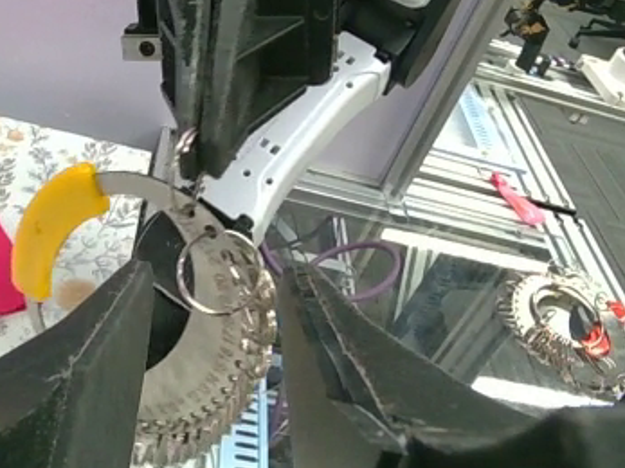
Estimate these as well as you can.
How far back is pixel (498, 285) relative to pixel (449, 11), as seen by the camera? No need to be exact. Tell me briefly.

Close to 0.26 meters.

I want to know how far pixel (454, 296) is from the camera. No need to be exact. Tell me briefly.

0.81 meters, roughly.

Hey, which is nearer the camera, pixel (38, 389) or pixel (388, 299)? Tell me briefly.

Pixel (38, 389) is closer.

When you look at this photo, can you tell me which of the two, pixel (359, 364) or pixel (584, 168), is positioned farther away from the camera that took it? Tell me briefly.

Pixel (584, 168), it's more distant.

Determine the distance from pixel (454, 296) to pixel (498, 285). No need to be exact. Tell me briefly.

That's roughly 0.07 meters.

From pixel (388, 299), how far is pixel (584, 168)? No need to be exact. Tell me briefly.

It's about 2.68 meters.

